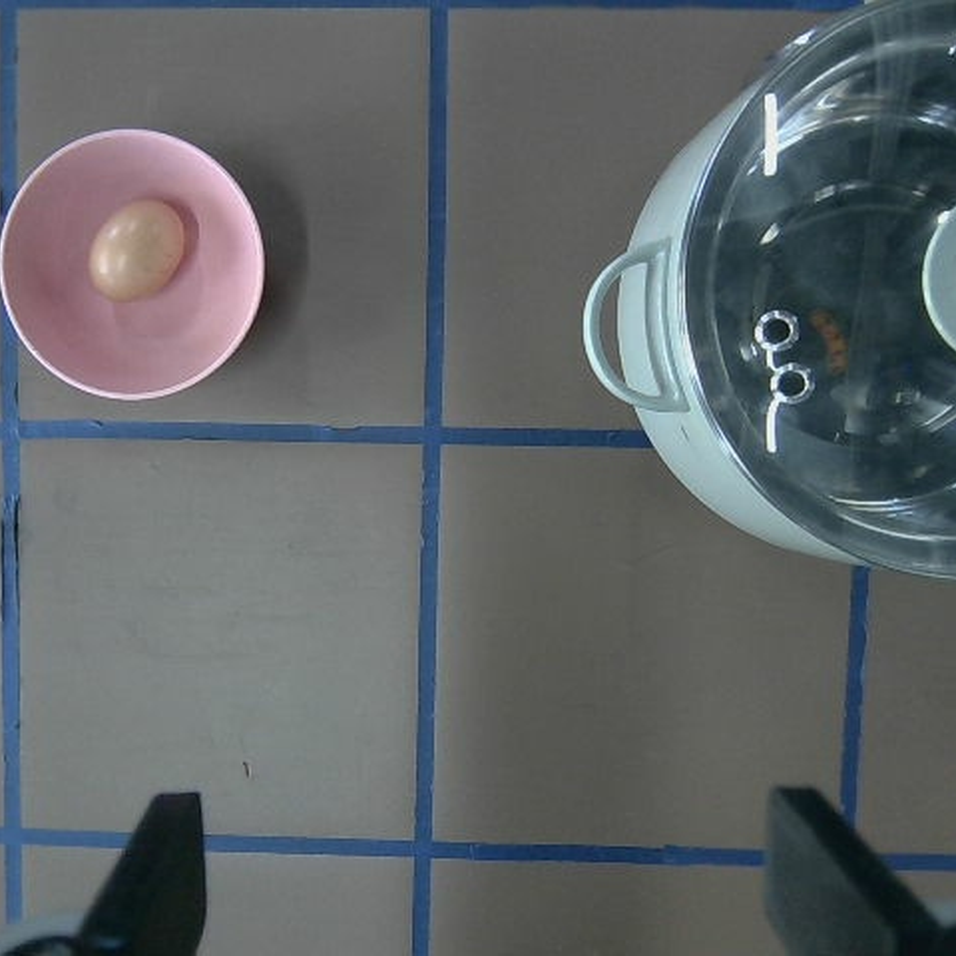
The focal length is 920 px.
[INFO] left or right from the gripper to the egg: left
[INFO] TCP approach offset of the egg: 35.2 centimetres
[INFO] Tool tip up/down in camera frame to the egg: up
